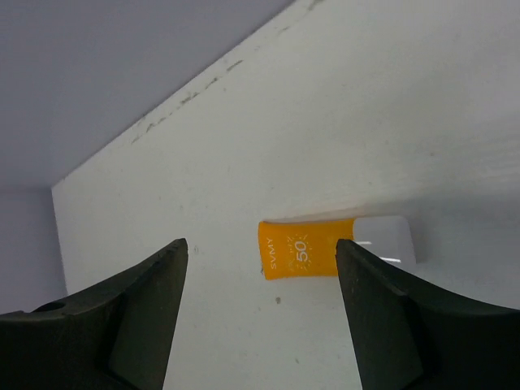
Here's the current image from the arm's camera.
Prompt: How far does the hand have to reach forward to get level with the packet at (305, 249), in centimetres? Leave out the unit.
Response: 3.3

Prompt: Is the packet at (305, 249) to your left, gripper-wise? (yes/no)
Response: no

